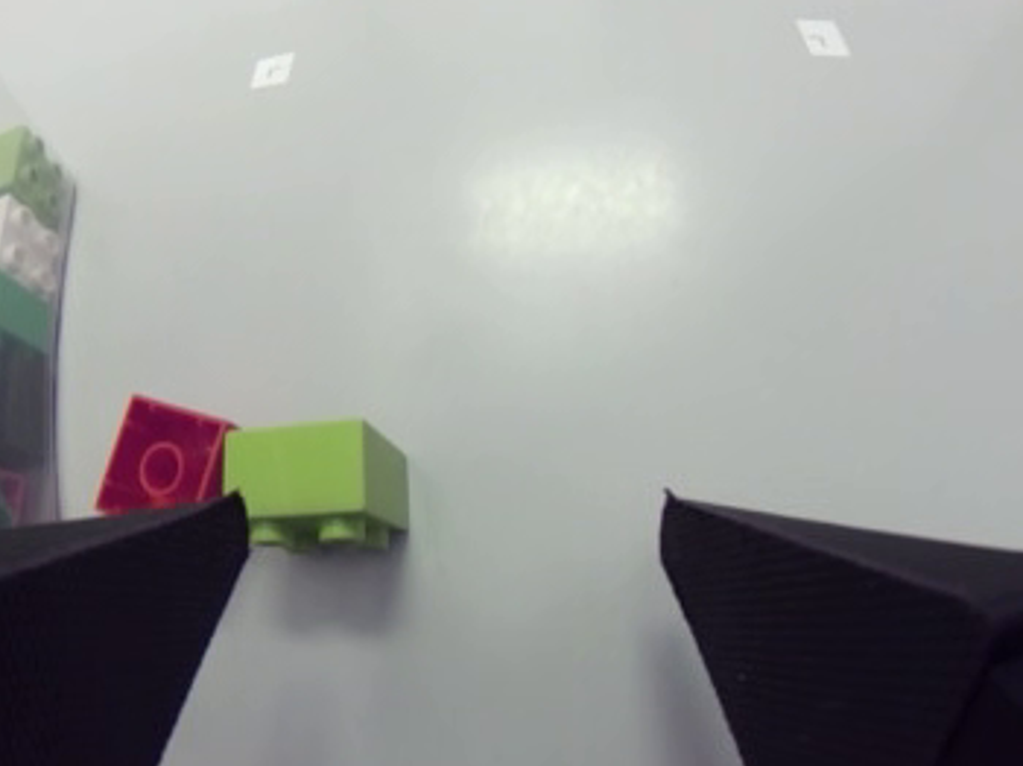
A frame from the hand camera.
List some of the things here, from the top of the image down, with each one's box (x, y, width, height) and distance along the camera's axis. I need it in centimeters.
- red toy block: [96, 395, 138, 120]; 14.9 cm
- lime green toy block: [222, 421, 187, 129]; 12.6 cm

